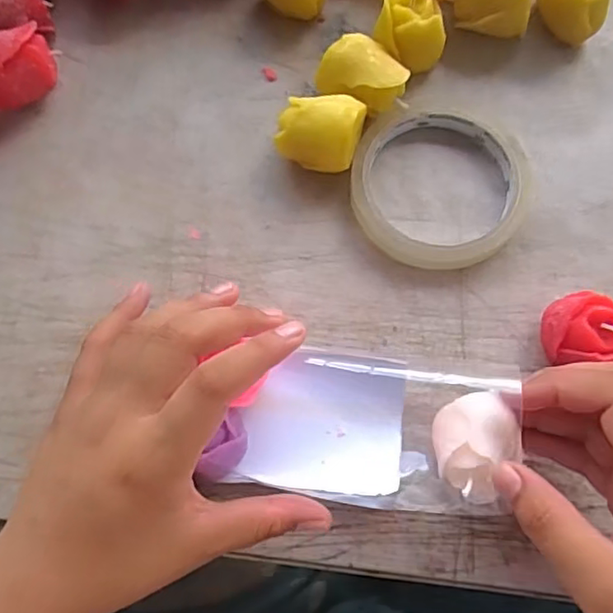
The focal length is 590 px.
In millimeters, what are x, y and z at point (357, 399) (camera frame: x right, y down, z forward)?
(25, 45, 286)

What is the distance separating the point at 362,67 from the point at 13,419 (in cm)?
24.7

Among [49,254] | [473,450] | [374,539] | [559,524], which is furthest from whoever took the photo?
[49,254]

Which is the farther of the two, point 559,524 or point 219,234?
point 219,234

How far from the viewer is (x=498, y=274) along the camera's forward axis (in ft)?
0.996

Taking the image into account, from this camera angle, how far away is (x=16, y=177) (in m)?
0.318

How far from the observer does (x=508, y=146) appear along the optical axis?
1.011 ft

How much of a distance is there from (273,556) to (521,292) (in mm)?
178

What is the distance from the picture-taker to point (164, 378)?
0.746 feet

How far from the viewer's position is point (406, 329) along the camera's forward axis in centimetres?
29.6

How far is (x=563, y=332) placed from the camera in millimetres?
267

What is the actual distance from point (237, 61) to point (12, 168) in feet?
0.455

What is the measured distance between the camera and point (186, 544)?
0.771 feet

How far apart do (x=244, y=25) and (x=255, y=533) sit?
0.280 meters

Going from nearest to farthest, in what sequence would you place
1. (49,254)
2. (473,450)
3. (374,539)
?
(473,450) → (374,539) → (49,254)

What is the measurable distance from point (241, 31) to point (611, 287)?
0.823ft

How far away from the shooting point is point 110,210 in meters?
0.316

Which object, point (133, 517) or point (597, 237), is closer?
point (133, 517)

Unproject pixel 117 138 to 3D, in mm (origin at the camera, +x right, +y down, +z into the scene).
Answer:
(-105, -93, 328)

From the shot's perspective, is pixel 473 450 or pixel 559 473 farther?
pixel 559 473

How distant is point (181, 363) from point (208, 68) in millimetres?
194

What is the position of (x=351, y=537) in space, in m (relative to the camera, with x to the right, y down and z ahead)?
(0.021, 0.107, 0.275)

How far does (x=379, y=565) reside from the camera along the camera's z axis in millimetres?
272
